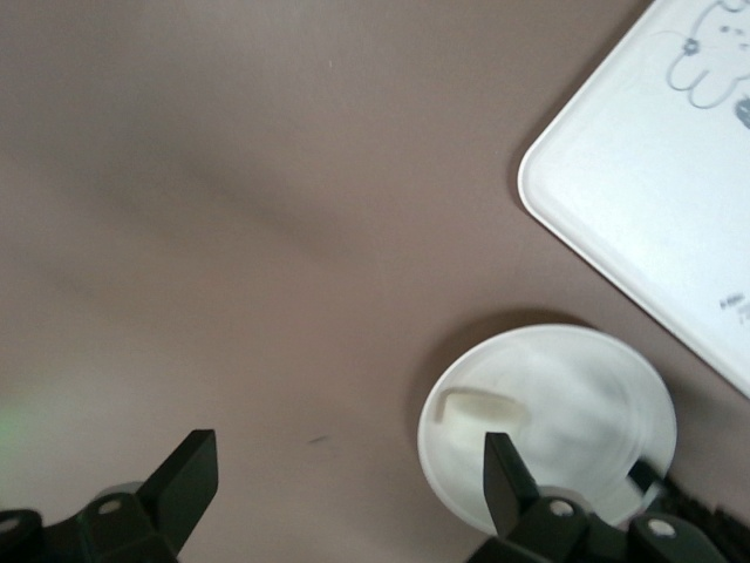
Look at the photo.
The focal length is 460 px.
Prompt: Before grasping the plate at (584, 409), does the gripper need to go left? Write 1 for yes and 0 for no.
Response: 0

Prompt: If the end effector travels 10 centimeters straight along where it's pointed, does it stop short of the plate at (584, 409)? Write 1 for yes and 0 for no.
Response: 1

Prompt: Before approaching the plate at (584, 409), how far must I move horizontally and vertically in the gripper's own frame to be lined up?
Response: 18.1 centimeters right, 5.9 centimeters down

